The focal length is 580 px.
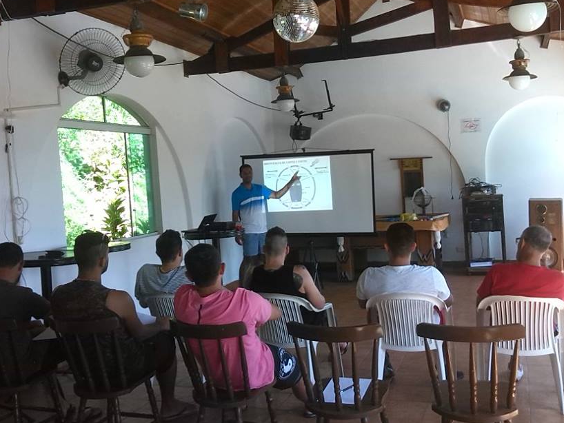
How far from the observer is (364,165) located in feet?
23.7

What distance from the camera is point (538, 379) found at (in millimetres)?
3777

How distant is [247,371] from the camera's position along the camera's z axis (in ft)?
8.87

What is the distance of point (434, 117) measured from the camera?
8.33 meters

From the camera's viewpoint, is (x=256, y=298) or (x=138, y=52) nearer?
(x=256, y=298)

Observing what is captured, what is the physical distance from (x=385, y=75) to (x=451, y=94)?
38.8 inches

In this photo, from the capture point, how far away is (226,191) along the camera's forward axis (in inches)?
302

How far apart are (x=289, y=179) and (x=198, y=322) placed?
16.1 feet

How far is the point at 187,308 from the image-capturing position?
280 centimetres

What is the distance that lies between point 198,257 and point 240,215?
4085 millimetres

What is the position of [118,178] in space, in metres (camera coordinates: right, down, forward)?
(-1.65, -0.34, 5.84)

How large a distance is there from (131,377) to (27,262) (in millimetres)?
1443

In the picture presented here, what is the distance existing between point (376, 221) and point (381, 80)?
2279 mm

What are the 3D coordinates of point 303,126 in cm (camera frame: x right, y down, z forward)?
(33, -128, 870)

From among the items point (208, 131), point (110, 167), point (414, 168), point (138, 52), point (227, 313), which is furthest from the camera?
point (414, 168)

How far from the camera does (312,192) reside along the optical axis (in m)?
7.46

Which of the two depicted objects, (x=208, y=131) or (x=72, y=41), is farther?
(x=208, y=131)

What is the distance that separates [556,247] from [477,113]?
2174 mm

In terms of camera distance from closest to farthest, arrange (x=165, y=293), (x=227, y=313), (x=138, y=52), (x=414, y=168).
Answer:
(x=227, y=313), (x=165, y=293), (x=138, y=52), (x=414, y=168)

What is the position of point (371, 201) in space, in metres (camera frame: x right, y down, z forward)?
(1.11, -0.12, 7.17)

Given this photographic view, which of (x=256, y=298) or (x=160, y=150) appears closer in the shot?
(x=256, y=298)

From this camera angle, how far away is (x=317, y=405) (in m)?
2.60

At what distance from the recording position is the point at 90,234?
9.78 feet
